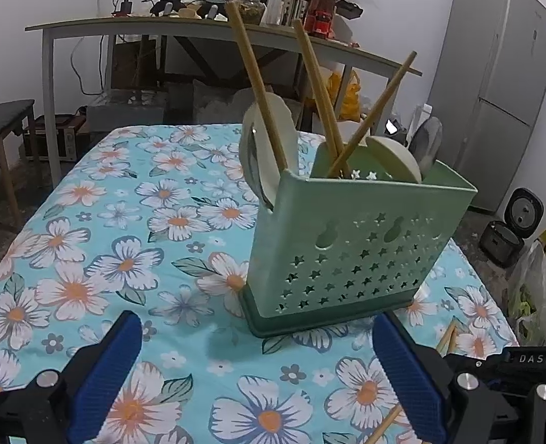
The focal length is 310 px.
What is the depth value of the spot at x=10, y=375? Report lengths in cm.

14.0 cm.

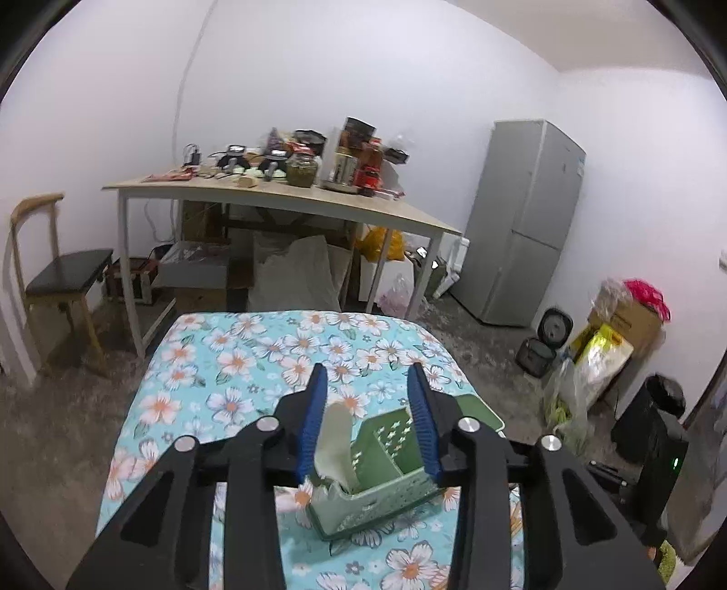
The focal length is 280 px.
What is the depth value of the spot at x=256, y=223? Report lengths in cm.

161.5 cm.

